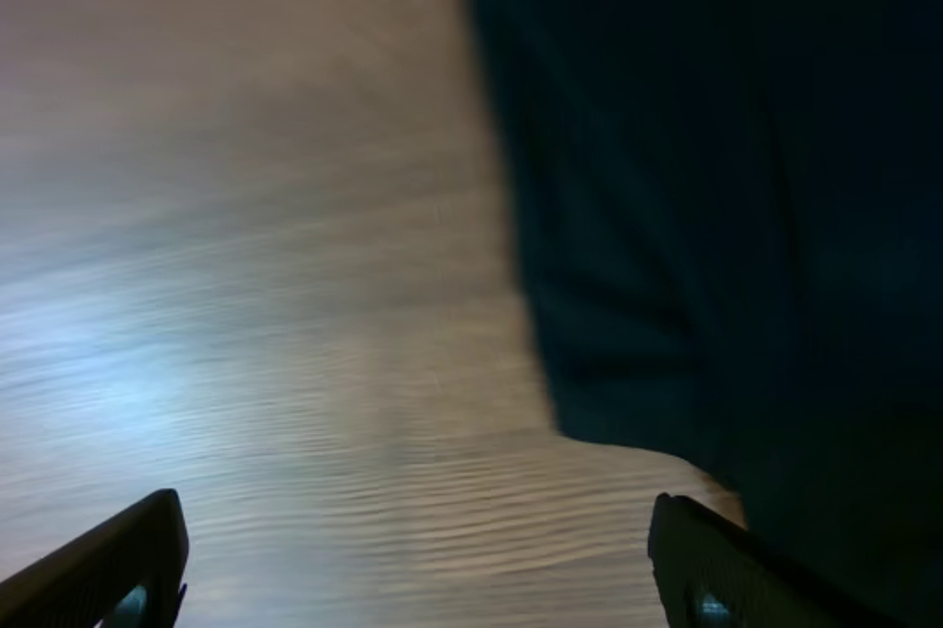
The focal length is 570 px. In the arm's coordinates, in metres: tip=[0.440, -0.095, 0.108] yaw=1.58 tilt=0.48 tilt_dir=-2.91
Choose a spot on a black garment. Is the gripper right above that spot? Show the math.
Black garment: pixel (751, 138)
Where the gripper would land: (466, 419)
Error right in the image ≈ 0.098 m
Error up in the image ≈ 0.098 m
Image right, in the arm's axes = (cos(yaw), sin(yaw)) = (cos(1.58), sin(1.58)) = (-0.009, 1.000)
Image up, in the arm's axes = (-sin(yaw), cos(yaw)) = (-1.000, -0.009)
Move = error right * image right + error up * image up = 0.098 * (-0.009, 1.000) + 0.098 * (-1.000, -0.009) = (-0.099, 0.097) m
New position = tip + move = (0.440, -0.095) + (-0.099, 0.097) = (0.341, 0.002) m
Length of the move = sqrt((-0.099)^2 + 0.097^2) = 0.139 m
Lined up (within 0.02 m)? 0.139 >= 0.02, so no
